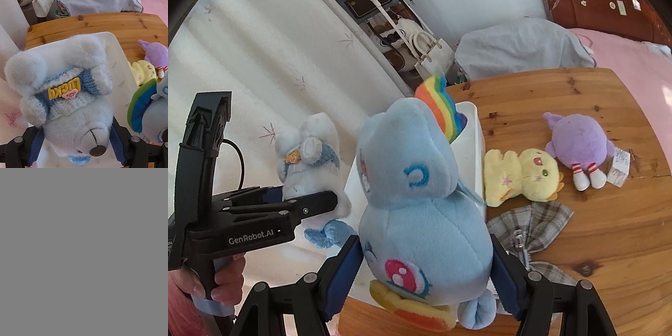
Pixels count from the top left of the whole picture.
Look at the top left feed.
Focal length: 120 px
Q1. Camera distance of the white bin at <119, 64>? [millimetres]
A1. The depth is 313 millimetres.

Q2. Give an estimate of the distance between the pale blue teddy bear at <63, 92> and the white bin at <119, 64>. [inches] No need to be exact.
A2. Around 10 inches, point to point.

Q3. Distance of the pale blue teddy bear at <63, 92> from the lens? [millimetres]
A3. Approximately 81 millimetres.

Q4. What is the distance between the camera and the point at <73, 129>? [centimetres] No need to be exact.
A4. Maybe 8 centimetres.

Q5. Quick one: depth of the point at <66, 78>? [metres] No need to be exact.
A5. Depth: 0.08 metres.

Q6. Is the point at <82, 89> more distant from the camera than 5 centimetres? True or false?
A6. True.

